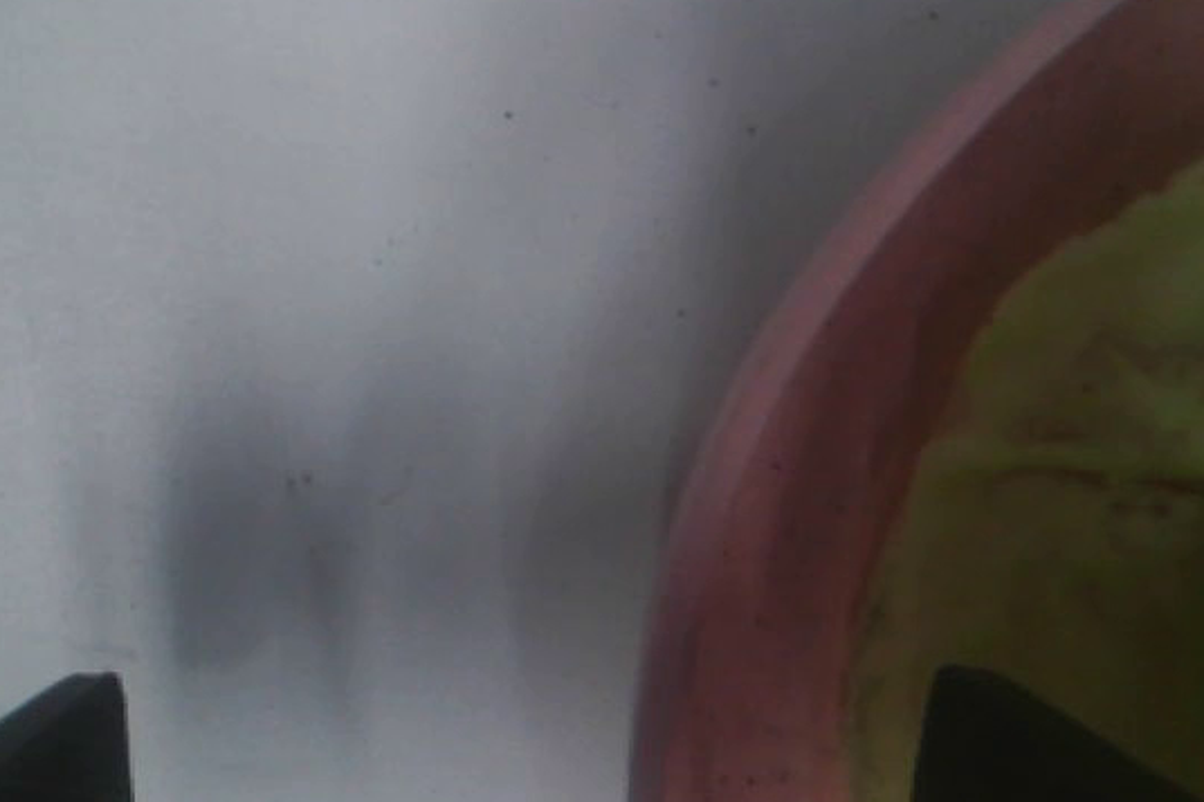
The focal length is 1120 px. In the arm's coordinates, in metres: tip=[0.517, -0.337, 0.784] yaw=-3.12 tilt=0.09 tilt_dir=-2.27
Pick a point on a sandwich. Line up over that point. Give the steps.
Sandwich: at (1079, 484)
Going straight down, the gripper lands at: (514, 678)
Gap right in the image ~ 0.058 m
Gap up in the image ~ 0.030 m
Image right, in the arm's axes = (cos(yaw), sin(yaw)) = (cos(-3.12), sin(-3.12)) = (-1.000, -0.022)
Image up, in the arm's axes = (-sin(yaw), cos(yaw)) = (0.022, -1.000)
Move = gap right * image right + gap up * image up = 0.058 * (-1.000, -0.022) + 0.030 * (0.022, -1.000) = (-0.057, -0.031) m
Target = tip + move = (0.517, -0.337) + (-0.057, -0.031) = (0.460, -0.368) m
Distance to move = sqrt((-0.057)**2 + (-0.031)**2) = 0.065 m
Lined up before moving (within 0.02 m)? 0.065 >= 0.02, so no
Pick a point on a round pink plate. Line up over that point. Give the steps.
Round pink plate: at (751, 643)
Going straight down, the gripper lands at: (514, 678)
Gap right in the image ~ 0.026 m
Gap up in the image ~ 0.009 m
Image right, in the arm's axes = (cos(yaw), sin(yaw)) = (cos(-3.12), sin(-3.12)) = (-1.000, -0.022)
Image up, in the arm's axes = (-sin(yaw), cos(yaw)) = (0.022, -1.000)
Move = gap right * image right + gap up * image up = 0.026 * (-1.000, -0.022) + 0.009 * (0.022, -1.000) = (-0.026, -0.010) m
Target = tip + move = (0.517, -0.337) + (-0.026, -0.010) = (0.491, -0.347) m
Distance to move = sqrt((-0.026)**2 + (-0.010)**2) = 0.028 m
Lined up before moving (within 0.02 m)? 0.028 >= 0.02, so no
